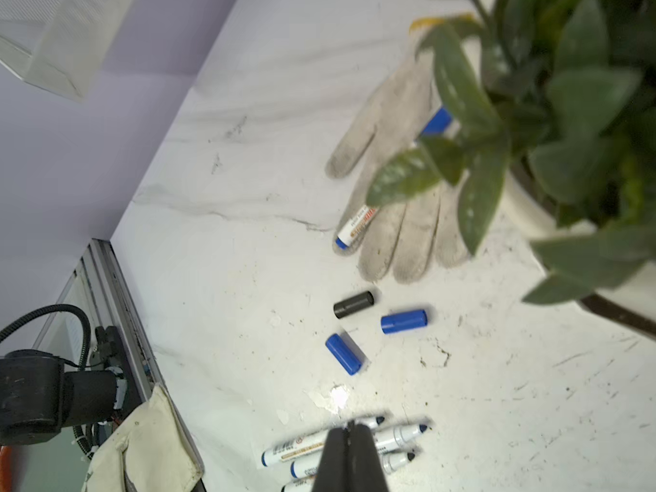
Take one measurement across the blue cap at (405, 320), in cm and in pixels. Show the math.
Physical span ~ 3.6 cm
Opposite edges: (381, 326), (427, 316)
Apparent span = sqrt((427 - 381)**2 + (326 - 316)**2) = 47 px
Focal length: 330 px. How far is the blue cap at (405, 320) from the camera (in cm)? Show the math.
Distance from the camera = focal length * physical span / apparent span = 330 * 3.6 / 47 = 25.3 cm
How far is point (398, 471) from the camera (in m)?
0.237
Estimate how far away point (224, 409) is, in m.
0.345
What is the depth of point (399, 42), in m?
0.317
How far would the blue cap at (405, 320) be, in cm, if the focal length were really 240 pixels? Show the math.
Distance from the camera = focal length * physical span / apparent span = 240 * 3.6 / 47 = 18.4 cm
